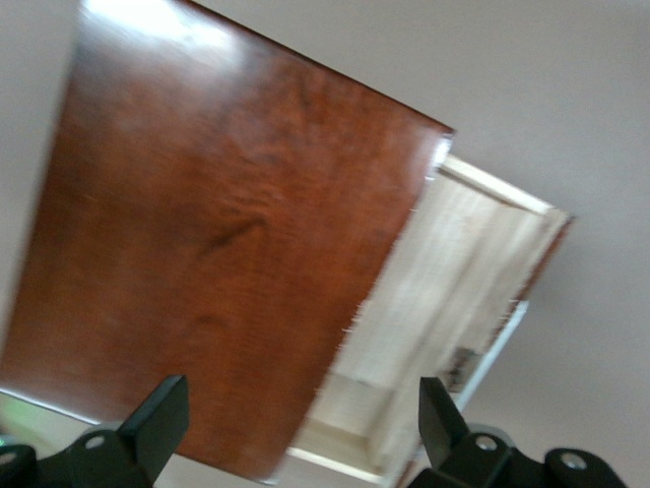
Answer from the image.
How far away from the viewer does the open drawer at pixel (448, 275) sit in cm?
49.6 cm
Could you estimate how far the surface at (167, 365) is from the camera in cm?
32.3 cm
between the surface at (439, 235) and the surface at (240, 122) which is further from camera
The surface at (439, 235)
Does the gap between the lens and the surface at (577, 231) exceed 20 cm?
Yes
